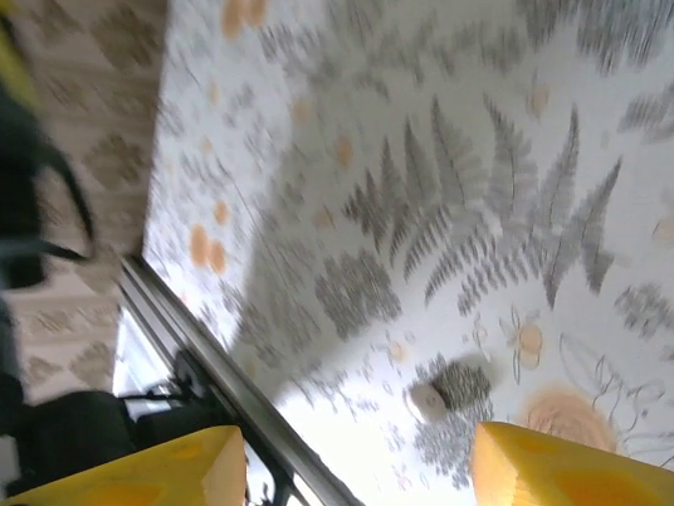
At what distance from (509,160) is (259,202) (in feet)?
0.70

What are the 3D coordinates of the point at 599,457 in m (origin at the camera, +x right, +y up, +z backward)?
(0.040, -0.031, -0.073)

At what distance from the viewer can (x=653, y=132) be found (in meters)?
0.17

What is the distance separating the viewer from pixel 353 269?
0.958 feet

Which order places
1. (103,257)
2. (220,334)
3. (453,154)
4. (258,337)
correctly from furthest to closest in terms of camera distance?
1. (103,257)
2. (220,334)
3. (258,337)
4. (453,154)

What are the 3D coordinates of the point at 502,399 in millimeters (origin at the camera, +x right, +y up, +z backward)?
(74, -65, -215)

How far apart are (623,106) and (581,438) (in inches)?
5.00

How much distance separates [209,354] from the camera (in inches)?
18.01

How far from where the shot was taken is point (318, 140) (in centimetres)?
31.7

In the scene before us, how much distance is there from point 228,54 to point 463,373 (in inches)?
12.73

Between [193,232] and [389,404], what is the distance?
28.3cm

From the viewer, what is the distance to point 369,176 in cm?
28.1

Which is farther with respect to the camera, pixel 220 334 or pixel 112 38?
pixel 112 38

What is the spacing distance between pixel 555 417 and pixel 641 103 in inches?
4.88

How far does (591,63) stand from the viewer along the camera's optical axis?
7.19 inches

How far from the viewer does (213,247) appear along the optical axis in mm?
440

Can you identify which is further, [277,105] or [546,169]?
[277,105]

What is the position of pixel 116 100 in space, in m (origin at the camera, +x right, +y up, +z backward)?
(-0.260, 0.180, -0.586)

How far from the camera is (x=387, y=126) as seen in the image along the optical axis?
0.880ft

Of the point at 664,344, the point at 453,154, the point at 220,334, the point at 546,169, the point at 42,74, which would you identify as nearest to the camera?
the point at 664,344

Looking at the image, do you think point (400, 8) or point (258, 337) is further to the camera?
point (258, 337)

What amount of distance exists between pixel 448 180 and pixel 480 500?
17.1 cm

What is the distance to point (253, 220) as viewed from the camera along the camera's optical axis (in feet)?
1.26
